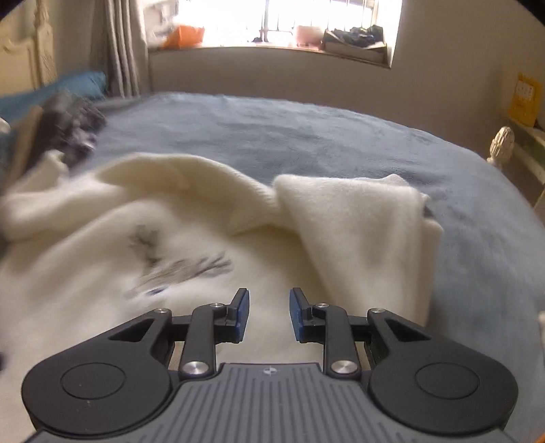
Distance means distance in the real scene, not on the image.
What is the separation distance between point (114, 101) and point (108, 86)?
647mm

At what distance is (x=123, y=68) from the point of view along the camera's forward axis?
1.037 m

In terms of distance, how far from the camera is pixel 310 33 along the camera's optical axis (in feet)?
4.123

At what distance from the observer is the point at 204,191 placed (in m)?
0.284

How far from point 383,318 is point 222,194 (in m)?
0.226

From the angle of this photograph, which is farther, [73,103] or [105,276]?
[73,103]

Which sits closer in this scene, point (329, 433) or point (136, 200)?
point (329, 433)

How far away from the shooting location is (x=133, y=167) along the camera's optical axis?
0.920 feet

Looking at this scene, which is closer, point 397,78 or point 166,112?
point 166,112

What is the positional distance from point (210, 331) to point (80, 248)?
24.0cm

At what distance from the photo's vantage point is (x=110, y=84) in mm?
1051

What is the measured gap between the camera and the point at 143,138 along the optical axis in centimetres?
44.6

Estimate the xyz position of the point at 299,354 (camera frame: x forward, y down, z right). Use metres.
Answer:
(0.172, 0.088, 0.021)

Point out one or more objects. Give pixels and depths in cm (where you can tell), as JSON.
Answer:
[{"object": "bedpost knob", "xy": [502, 141]}, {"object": "folded-over sleeve", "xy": [358, 218], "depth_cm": 20.7}]

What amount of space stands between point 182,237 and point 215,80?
1.366m

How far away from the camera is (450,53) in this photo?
0.805 meters

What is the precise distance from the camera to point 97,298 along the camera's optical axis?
18.9 centimetres

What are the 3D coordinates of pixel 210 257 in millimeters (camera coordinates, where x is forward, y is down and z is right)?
(236, 21, -56)
